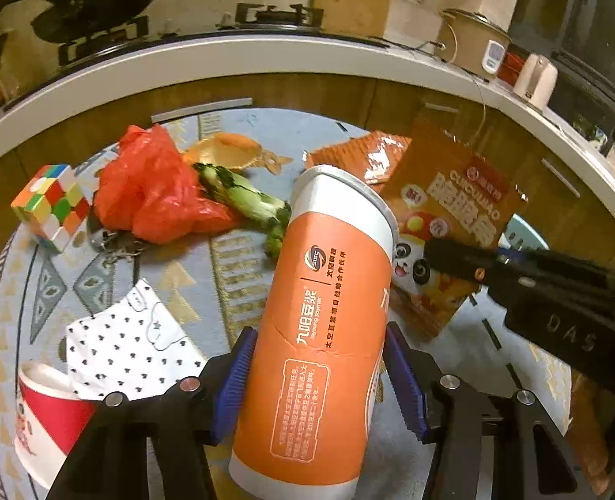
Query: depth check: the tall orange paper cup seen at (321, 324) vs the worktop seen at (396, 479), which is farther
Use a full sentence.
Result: Comparing the worktop seen at (396, 479) and the tall orange paper cup seen at (321, 324), the more distant object is the worktop.
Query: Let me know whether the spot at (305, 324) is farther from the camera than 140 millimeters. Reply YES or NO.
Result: NO.
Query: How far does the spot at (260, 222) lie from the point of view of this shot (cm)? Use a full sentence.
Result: The distance from the camera to the spot at (260, 222) is 19.5 centimeters.
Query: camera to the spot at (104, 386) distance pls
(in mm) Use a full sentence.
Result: From where the picture was taken, the spot at (104, 386) is about 99 millimeters away.
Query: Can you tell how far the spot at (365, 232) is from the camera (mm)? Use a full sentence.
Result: The estimated depth of the spot at (365, 232) from the camera is 95 millimeters.
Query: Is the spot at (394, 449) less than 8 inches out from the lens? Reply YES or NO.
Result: YES.
